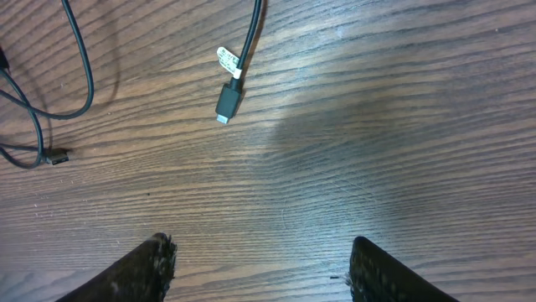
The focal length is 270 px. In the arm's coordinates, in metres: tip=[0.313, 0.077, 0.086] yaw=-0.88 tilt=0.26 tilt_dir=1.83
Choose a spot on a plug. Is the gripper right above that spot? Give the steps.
Plug: pixel (231, 91)
Where the gripper would land: (300, 158)
Gap right in the image ≈ -0.044 m
Gap up in the image ≈ 0.043 m
Image right, in the arm's axes = (cos(yaw), sin(yaw)) = (cos(-0.88), sin(-0.88)) = (0.637, -0.771)
Image up, in the arm's axes = (-sin(yaw), cos(yaw)) = (0.771, 0.637)
Move = gap right × image right + gap up × image up = -0.044 × (0.637, -0.771) + 0.043 × (0.771, 0.637) = (0.005, 0.061) m
Target = tip + move = (0.313, 0.077) + (0.005, 0.061) = (0.318, 0.138) m
Length of the move = √(0.005² + 0.061²) = 0.061 m
Lined up (within 0.02 m)? 0.061 ≥ 0.02, so no
